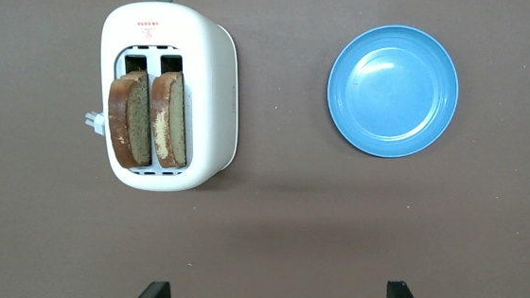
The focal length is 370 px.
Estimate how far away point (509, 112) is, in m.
0.57
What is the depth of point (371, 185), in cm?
59.6
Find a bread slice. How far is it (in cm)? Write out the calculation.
Position in the image: (128, 94)
Edge pixels: (127, 74), (131, 167)
Apparent span = sqrt((131 - 127)^2 + (167 - 74)^2) = 93 px
True span: about 10.0 cm
Depth = focal length * true span / apparent span = 370 * 10.0 / 93 = 39.8 cm
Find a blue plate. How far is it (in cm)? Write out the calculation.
Position in the image: (393, 78)
Edge pixels: (327, 91), (457, 91)
Apparent span = 457 - 327 = 130 px
True span: about 19.5 cm
Depth = focal length * true span / apparent span = 370 * 19.5 / 130 = 55.5 cm
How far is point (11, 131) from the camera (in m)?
0.59
